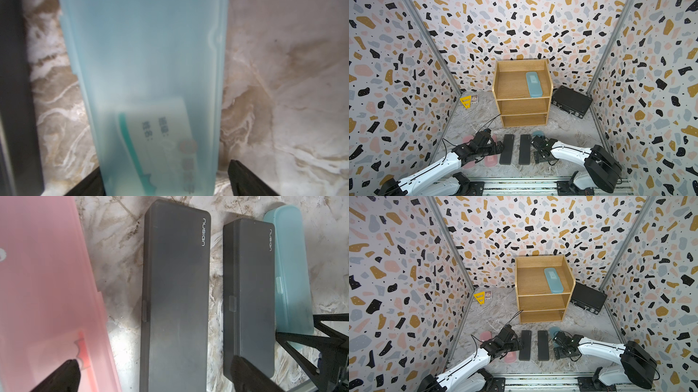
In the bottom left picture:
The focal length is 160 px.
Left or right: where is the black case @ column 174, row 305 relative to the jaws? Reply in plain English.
I'd say right.
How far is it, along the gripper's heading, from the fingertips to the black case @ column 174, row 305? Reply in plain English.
About 0.061 meters along the axis.
